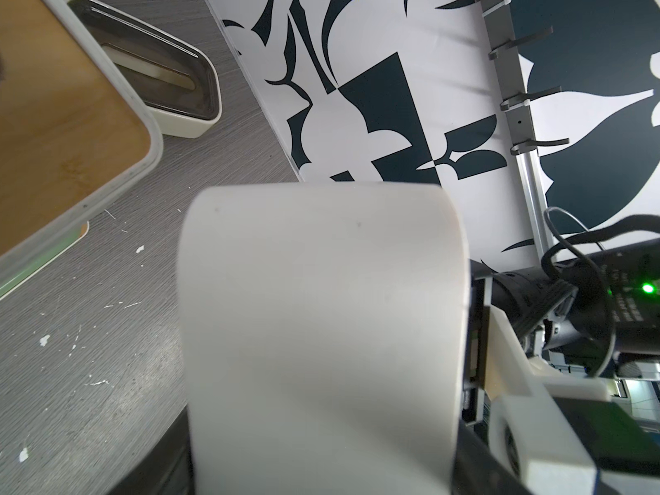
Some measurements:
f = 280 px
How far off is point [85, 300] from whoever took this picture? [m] about 0.329 m
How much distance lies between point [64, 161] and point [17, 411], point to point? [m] about 0.345 m
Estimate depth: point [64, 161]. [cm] about 9.8 cm
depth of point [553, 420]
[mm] about 104 mm
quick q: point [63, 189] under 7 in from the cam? yes
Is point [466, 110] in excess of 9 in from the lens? yes
